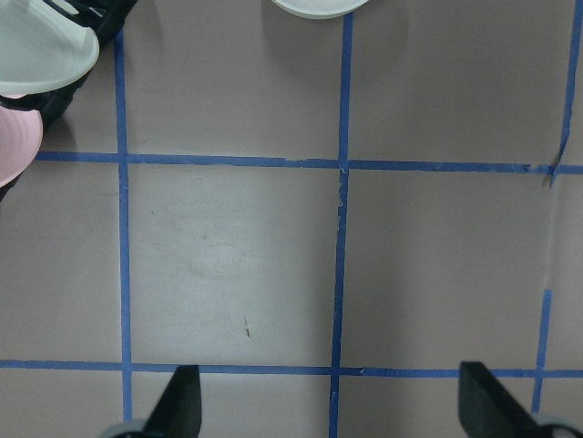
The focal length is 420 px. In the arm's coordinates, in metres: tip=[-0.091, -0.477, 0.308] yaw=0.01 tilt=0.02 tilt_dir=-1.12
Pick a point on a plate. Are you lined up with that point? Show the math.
Plate: pixel (47, 50)
Going straight down, the gripper lands at: (302, 237)
Error right in the image: about -0.230 m
Error up in the image: about 0.183 m
Image right, in the arm's axes = (cos(yaw), sin(yaw)) = (cos(0.01), sin(0.01)) = (1.000, 0.010)
Image up, in the arm's axes = (-sin(yaw), cos(yaw)) = (-0.010, 1.000)
Move = error right * image right + error up * image up = -0.230 * (1.000, 0.010) + 0.183 * (-0.010, 1.000) = (-0.232, 0.181) m
New position = tip + move = (-0.091, -0.477) + (-0.232, 0.181) = (-0.323, -0.296) m
Distance to move = sqrt((-0.232)^2 + 0.181^2) = 0.294 m
Lined up (within 0.02 m)? 0.294 >= 0.02, so no
